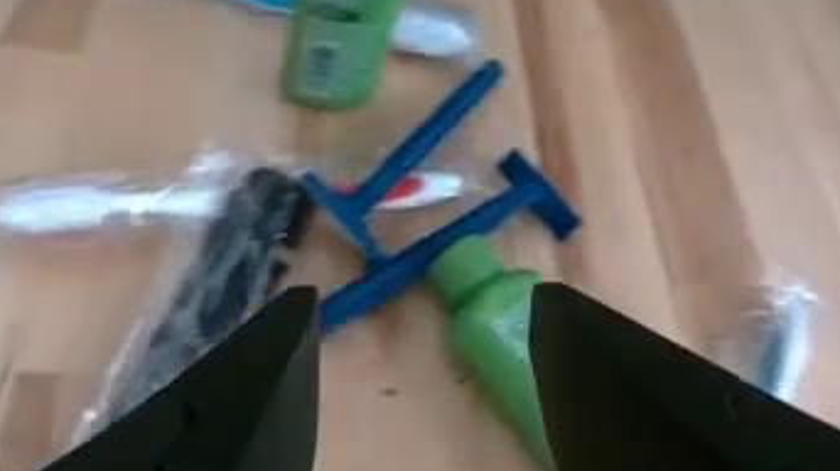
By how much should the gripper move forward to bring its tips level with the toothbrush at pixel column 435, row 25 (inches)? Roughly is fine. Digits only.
10
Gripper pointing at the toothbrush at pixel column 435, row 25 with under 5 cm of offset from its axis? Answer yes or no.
yes
